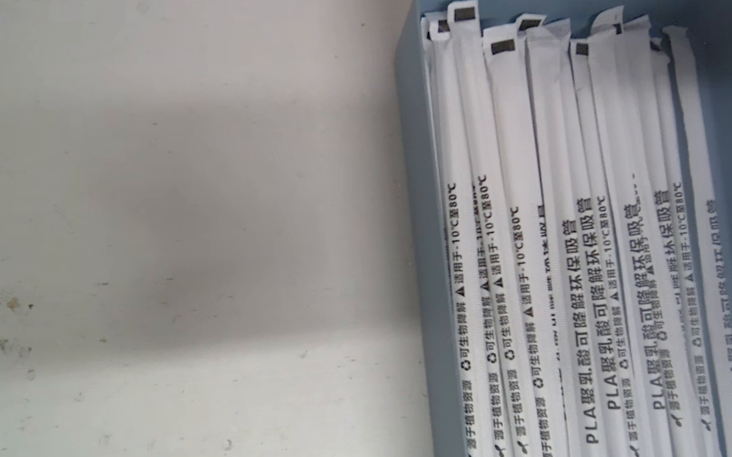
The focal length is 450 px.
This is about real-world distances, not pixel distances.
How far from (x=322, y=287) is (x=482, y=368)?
78 millimetres

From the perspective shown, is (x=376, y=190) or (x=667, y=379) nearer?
(x=376, y=190)

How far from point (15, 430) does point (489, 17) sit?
0.857 feet

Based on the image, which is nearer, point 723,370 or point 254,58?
point 254,58

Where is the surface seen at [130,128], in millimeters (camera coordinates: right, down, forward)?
(-97, -39, 177)

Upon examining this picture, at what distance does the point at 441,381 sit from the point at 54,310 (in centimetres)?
15.5

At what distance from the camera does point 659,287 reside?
0.767ft

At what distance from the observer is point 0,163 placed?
0.161 metres

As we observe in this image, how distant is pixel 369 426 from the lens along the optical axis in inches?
7.46

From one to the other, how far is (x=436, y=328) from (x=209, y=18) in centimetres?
15.6

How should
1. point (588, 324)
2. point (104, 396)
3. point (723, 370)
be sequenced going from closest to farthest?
point (104, 396)
point (588, 324)
point (723, 370)

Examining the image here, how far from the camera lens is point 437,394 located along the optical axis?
0.186m

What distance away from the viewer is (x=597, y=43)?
0.240 m

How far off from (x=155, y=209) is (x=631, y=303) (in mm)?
221

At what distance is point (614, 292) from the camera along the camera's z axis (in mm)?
226

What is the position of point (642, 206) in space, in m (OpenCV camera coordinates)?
(0.131, -0.009, 0.237)

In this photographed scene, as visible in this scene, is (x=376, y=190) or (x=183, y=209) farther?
(x=376, y=190)

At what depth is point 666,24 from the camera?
256mm

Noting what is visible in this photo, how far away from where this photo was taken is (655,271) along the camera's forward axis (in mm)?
234

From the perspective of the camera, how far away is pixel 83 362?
160 mm

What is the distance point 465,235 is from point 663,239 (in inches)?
4.11

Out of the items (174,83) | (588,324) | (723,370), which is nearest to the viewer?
(174,83)

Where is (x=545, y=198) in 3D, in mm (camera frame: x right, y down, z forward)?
(81, -12, 221)
